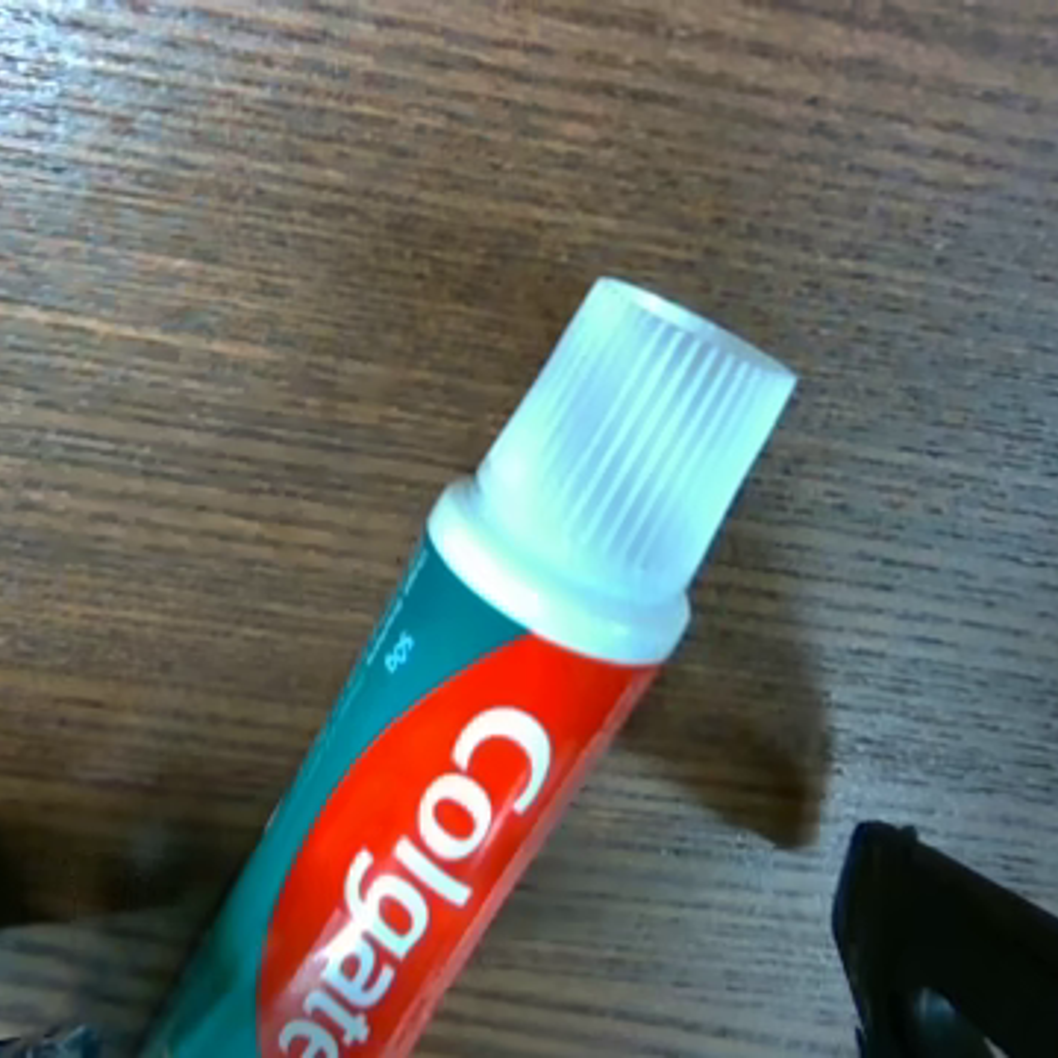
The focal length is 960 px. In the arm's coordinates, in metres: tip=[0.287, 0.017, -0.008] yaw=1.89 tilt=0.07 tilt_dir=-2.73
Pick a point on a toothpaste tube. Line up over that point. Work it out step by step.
Toothpaste tube: at (530, 630)
Spot straight below the gripper: (388, 869)
Gap right in the image ≈ 0.011 m
Gap up in the image ≈ 0.035 m
Image right, in the arm's axes = (cos(yaw), sin(yaw)) = (cos(1.89), sin(1.89)) = (-0.314, 0.949)
Image up, in the arm's axes = (-sin(yaw), cos(yaw)) = (-0.949, -0.314)
Move = gap right · image right + gap up · image up = 0.011 · (-0.314, 0.949) + 0.035 · (-0.949, -0.314) = (-0.037, -0.001) m
Target = tip + move = (0.287, 0.017) + (-0.037, -0.001) = (0.250, 0.016) m
Length of the move = √((-0.037)² + (-0.001)²) = 0.037 m
Already lined up (within 0.02 m)? 0.037 ≥ 0.02, so no
